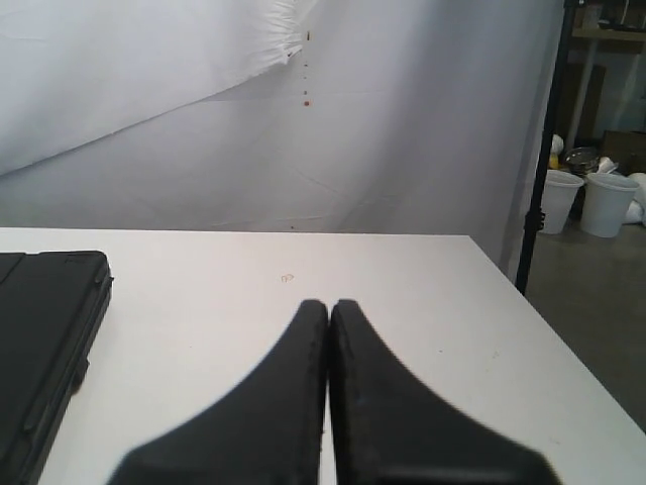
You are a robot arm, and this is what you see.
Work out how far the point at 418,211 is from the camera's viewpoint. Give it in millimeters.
~1038 millimeters
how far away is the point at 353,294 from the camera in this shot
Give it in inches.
~22.6 inches
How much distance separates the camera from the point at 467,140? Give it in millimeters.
~991 millimeters
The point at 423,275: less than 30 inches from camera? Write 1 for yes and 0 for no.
1
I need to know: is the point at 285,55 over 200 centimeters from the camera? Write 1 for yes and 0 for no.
0
